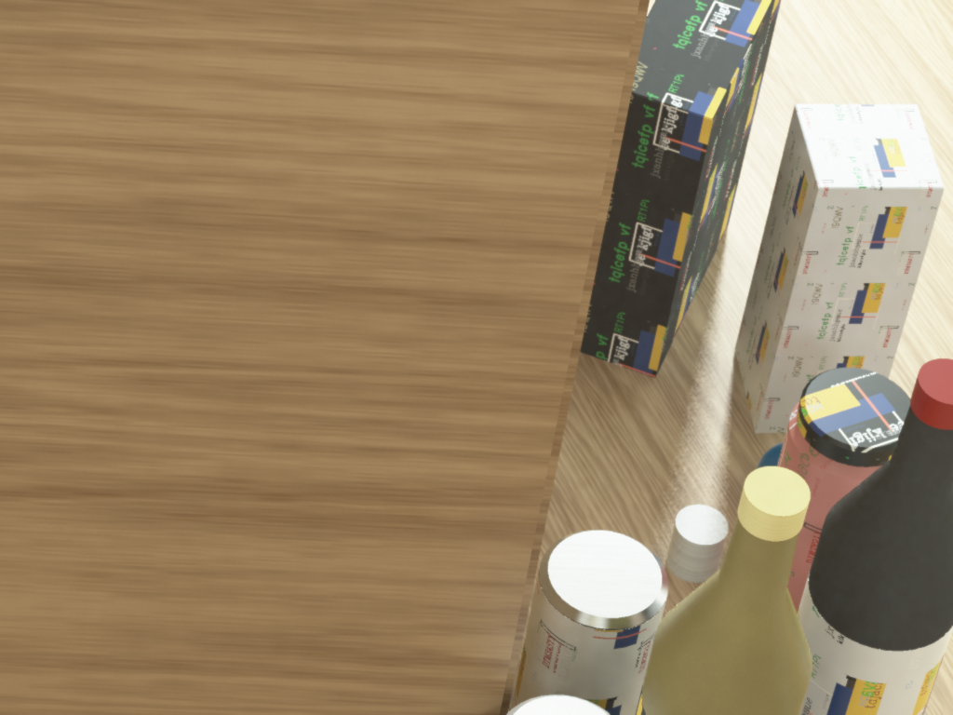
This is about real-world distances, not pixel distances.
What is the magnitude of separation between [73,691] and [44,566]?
9.2 cm

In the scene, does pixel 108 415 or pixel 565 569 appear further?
pixel 565 569

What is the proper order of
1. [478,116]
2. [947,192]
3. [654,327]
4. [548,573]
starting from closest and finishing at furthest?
[478,116] → [548,573] → [654,327] → [947,192]

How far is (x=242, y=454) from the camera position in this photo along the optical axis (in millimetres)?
1513

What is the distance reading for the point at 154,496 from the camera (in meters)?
1.530

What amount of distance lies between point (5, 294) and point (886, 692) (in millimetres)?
506

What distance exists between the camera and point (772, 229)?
1.910 m

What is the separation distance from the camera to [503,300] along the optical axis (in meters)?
1.451

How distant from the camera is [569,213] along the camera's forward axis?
141.6cm

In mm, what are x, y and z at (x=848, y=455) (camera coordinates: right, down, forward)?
(193, 51, 1745)

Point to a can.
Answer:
(593, 621)

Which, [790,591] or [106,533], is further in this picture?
[790,591]

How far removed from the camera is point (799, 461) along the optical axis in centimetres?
176.5

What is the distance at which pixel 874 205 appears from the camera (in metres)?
1.830

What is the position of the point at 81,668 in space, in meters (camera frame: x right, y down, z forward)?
(-0.189, 0.149, 1.615)

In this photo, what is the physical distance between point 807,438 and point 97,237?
0.486 meters

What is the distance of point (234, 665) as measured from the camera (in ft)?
5.310

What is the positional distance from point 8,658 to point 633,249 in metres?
0.483

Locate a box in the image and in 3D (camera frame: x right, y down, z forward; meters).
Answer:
(837, 251), at (0.198, -0.058, 1.852)
